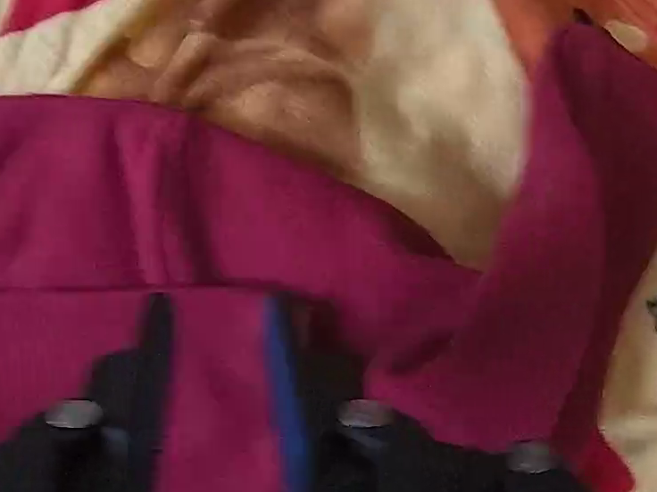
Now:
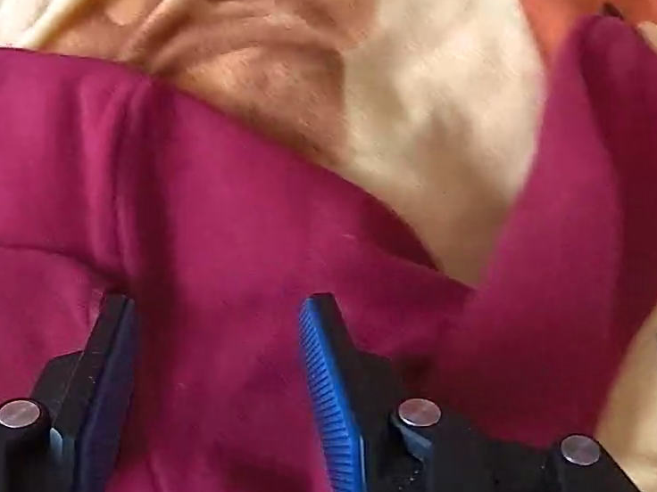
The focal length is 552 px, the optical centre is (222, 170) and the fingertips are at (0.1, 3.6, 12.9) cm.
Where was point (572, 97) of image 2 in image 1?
[551, 102]
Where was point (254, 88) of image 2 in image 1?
[275, 118]
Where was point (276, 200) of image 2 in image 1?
[310, 216]
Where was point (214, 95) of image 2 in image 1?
[242, 127]
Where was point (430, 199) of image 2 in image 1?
[439, 203]
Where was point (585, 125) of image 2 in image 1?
[564, 126]
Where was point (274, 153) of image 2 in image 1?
[304, 175]
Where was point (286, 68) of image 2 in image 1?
[302, 98]
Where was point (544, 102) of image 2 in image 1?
[527, 108]
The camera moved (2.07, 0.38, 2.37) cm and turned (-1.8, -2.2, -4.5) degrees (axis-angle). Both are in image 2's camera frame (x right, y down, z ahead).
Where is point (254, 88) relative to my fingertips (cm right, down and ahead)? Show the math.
Same point in image 1: (275, 118)
Lens distortion: small
With the camera's turn undone = (275, 118) rotated by (1.8, 2.2, 4.5) degrees = (301, 105)
Shift in x = 301 − 254 = 47 px
Pixels from centre = 301 − 222 = 79 px
Depth = (focal length × move right − pixels from centre × move ahead) ÷ shift = (552 × 2.07 − 79 × 2.37) ÷ 47 = (1142.64 − 187.23) ÷ 47 = 955.41 ÷ 47 = 20.3 cm
Right of the camera = (x − centre x) × depth ÷ focal length = (254 − 222) × 20.3 ÷ 552 = 1.2 cm
Down from the camera = (y − centre y) × depth ÷ focal length = (88 − 170) × 20.3 ÷ 552 = -3.0 cm
Offset = (right, down, depth) − fingertips = (1.2, -3.0, 20.3) − (0.1, 3.6, 12.9) = (1.1, -6.6, 7.4) cm
Between the fingers? no
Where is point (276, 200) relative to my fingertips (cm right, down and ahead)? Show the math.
Same point in image 1: (310, 216)
Lens distortion: small
With the camera's turn undone = (310, 216) rotated by (1.8, 2.2, 4.5) degrees = (328, 206)
Shift in x = 328 − 276 = 52 px
Pixels from centre = 328 − 222 = 106 px
Depth = (focal length × move right − pixels from centre × move ahead) ÷ shift = (552 × 2.07 − 106 × 2.37) ÷ 52 = (1142.64 − 251.22) ÷ 52 = 891.42 ÷ 52 = 17.1 cm
Right of the camera = (x − centre x) × depth ÷ focal length = (276 − 222) × 17.1 ÷ 552 = 1.7 cm
Down from the camera = (y − centre y) × depth ÷ focal length = (200 − 170) × 17.1 ÷ 552 = 0.9 cm
Offset = (right, down, depth) − fingertips = (1.7, 0.9, 17.1) − (0.1, 3.6, 12.9) = (1.6, -2.7, 4.2) cm
Between the fingers? no
